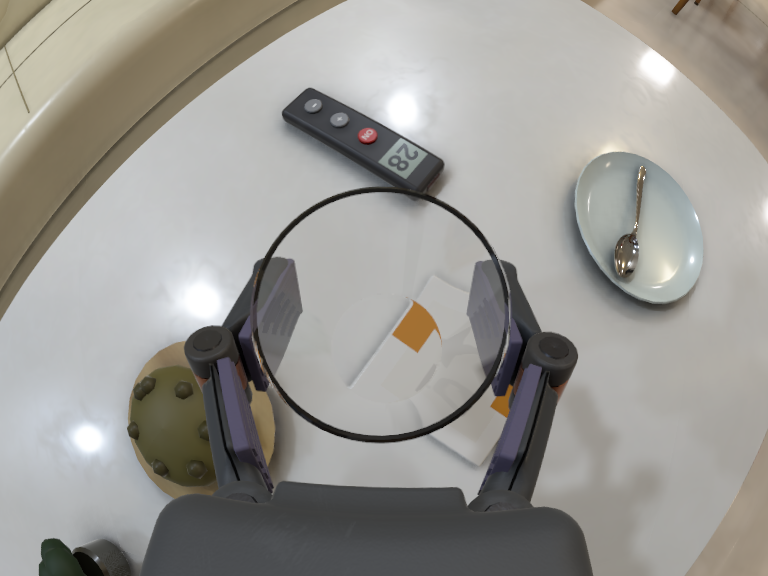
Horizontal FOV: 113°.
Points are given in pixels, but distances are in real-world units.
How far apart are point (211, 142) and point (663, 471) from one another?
0.560 metres

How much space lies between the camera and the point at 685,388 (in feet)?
0.944

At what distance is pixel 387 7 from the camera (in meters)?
0.420

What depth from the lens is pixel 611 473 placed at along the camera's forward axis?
0.892 feet

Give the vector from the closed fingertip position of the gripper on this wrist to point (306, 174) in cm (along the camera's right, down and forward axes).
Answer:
(-7.3, -11.1, 21.4)

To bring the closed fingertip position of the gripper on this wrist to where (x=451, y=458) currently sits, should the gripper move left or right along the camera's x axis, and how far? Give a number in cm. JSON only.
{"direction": "right", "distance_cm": 5.3}

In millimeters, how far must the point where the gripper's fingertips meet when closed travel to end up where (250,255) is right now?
229

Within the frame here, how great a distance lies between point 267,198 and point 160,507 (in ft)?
1.001

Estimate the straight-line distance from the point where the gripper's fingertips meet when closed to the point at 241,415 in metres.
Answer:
0.069

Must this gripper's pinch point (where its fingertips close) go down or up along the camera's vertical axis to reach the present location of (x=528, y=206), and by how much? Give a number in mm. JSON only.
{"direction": "up", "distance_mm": 80}

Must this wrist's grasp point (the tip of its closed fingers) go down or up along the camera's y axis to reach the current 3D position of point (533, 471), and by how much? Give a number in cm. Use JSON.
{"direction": "down", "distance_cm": 3.7}

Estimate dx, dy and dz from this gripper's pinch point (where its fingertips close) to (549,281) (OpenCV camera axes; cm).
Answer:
(14.5, -1.0, 18.2)

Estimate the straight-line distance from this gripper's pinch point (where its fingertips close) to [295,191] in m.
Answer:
0.243

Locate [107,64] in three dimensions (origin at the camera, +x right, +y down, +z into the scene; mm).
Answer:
(-475, -384, 469)

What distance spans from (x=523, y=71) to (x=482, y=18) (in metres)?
0.110

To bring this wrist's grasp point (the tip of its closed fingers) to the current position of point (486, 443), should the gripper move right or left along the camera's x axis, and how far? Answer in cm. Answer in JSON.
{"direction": "right", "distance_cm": 8.0}

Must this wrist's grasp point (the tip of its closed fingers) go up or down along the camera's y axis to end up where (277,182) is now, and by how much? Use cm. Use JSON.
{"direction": "up", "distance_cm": 10.4}

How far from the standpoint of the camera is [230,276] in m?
0.325

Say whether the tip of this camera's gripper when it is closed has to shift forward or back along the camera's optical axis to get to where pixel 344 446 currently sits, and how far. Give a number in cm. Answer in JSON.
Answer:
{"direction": "forward", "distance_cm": 15.0}

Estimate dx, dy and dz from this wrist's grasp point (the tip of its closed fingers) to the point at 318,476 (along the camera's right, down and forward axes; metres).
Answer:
(-0.052, 0.145, 0.144)
